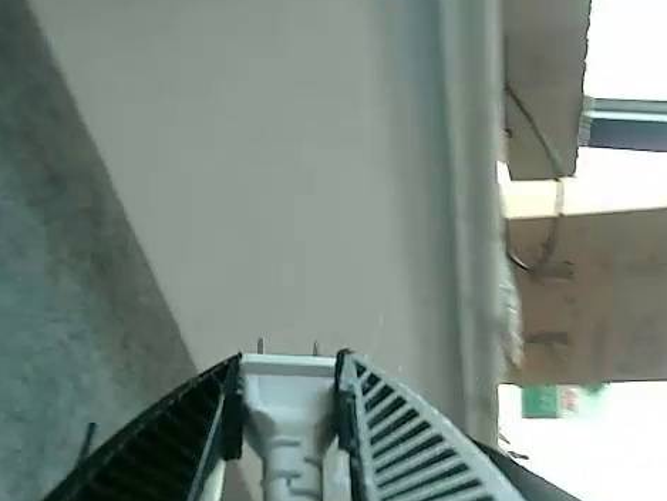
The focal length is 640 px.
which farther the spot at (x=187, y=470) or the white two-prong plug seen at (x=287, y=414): white two-prong plug seen at (x=287, y=414)
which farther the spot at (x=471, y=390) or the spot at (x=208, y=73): spot at (x=471, y=390)
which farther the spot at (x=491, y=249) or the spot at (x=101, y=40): spot at (x=491, y=249)
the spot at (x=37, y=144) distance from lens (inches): 15.8
